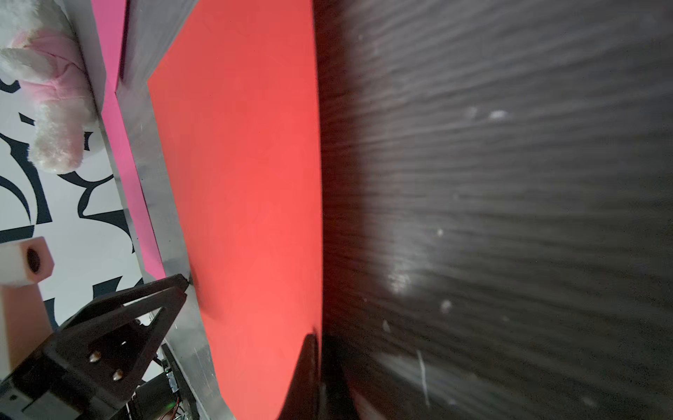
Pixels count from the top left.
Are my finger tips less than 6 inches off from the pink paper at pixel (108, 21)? no
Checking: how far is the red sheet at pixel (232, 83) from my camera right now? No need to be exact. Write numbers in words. four inches
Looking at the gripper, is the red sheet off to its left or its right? left
